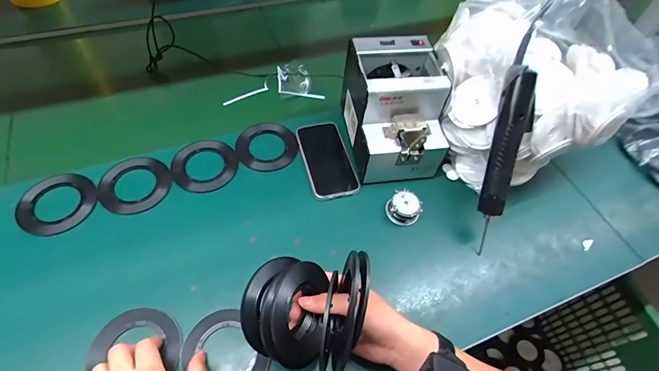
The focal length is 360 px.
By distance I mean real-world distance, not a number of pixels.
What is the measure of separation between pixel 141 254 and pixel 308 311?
0.258 metres

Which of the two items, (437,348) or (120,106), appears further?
(120,106)

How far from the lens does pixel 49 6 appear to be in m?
0.835

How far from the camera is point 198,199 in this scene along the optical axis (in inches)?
21.49

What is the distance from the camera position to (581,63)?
21.31 inches

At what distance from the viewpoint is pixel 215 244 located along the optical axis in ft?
1.672

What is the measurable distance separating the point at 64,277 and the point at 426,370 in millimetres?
462

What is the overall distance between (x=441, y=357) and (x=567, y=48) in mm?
511

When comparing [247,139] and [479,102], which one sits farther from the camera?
[247,139]

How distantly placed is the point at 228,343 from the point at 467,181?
42.7 centimetres

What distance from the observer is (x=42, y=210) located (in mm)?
510

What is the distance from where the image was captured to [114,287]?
474mm

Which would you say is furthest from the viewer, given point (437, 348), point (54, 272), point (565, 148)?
point (565, 148)

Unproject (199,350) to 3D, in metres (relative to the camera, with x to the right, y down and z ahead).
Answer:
(-0.153, 0.194, 0.425)

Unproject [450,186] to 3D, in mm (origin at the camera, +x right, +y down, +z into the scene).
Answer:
(199, 2, 596)

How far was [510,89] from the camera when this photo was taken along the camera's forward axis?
476 mm

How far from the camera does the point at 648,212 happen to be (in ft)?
1.989

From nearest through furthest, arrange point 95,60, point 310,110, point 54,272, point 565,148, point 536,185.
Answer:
point 54,272, point 565,148, point 536,185, point 310,110, point 95,60

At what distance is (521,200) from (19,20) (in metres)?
1.106

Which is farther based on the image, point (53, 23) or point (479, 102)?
point (53, 23)

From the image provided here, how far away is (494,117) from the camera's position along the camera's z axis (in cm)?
50.4

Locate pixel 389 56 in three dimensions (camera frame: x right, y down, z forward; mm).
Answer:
(94, -204, 570)

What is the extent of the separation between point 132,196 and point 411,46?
0.481 m
